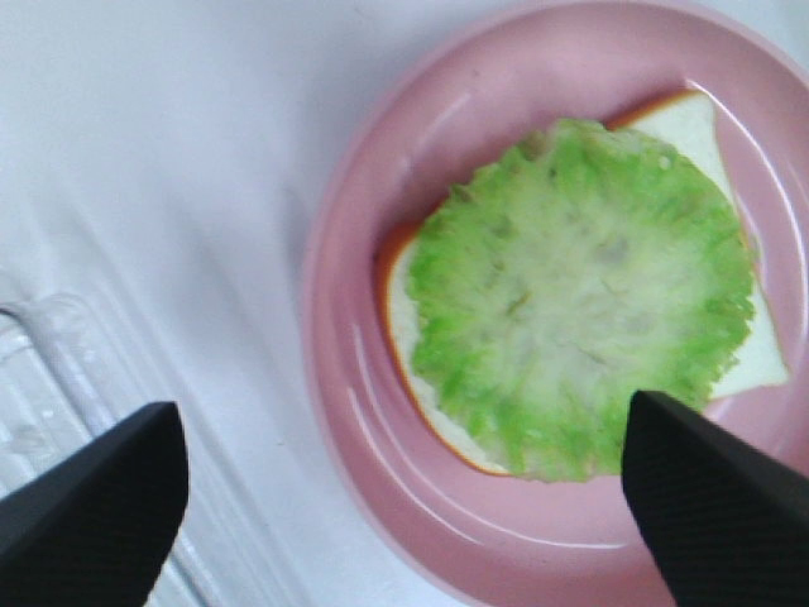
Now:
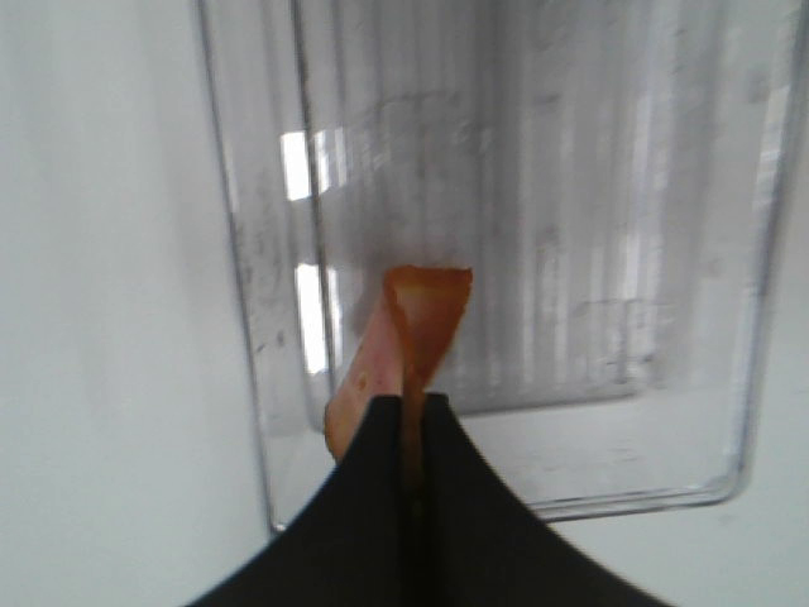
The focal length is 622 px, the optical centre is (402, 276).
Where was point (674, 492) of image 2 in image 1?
out of view
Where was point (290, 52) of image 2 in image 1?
out of view
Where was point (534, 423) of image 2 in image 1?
out of view
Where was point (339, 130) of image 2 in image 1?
out of view
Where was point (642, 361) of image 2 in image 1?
out of view
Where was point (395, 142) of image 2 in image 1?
out of view
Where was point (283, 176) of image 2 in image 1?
out of view
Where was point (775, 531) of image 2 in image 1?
out of view
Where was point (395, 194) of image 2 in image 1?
out of view
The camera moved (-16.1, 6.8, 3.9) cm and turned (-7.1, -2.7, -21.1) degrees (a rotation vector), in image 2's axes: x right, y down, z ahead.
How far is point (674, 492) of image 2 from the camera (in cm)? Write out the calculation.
Same point in image 1: out of view, so can't triangulate
Depth by eye ≈ 23.0 cm
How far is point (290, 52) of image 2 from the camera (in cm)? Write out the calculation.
Same point in image 1: out of view, so can't triangulate
Depth by eye ≈ 17.9 cm
